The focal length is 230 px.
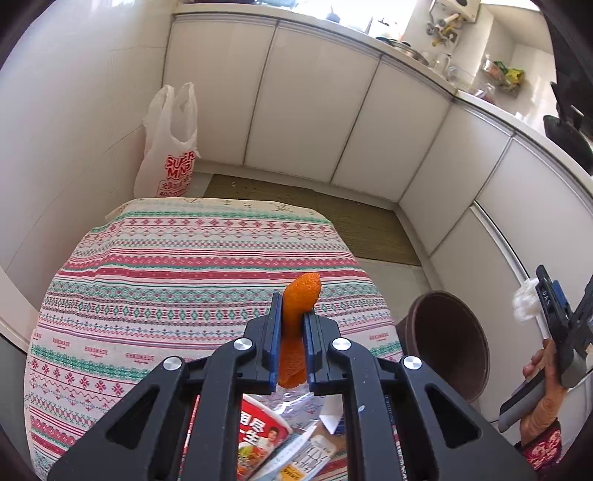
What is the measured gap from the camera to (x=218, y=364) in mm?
62

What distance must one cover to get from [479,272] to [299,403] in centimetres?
72.1

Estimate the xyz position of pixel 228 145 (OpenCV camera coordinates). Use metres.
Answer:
(-0.268, -0.417, 0.866)

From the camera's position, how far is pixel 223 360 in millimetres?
64

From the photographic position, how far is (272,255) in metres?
0.405

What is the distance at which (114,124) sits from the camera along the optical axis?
1.467 feet

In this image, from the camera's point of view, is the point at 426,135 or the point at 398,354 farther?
the point at 426,135

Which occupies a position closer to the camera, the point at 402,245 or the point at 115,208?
the point at 115,208

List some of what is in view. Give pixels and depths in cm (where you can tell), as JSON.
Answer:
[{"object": "patterned tablecloth", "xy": [148, 281], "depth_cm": 30.1}, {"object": "white plastic shopping bag", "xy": [169, 147], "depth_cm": 57.5}, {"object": "tissue", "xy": [524, 300]}, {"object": "instant noodle cup", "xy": [259, 440], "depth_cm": 15.4}, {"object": "orange peel", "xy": [299, 296], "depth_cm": 9.8}, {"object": "bin", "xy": [444, 340], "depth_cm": 44.8}]

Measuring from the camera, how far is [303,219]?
1.641 feet

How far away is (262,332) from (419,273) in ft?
3.273

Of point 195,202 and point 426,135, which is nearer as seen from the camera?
point 195,202

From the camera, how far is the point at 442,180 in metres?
0.800

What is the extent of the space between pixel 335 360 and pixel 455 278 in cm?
86.2

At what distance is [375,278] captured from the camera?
80.7cm

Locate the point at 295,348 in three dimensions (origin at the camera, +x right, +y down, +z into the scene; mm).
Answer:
(1, 51, 104)

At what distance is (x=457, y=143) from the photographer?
0.703 metres

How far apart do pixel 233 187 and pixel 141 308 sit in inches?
30.68
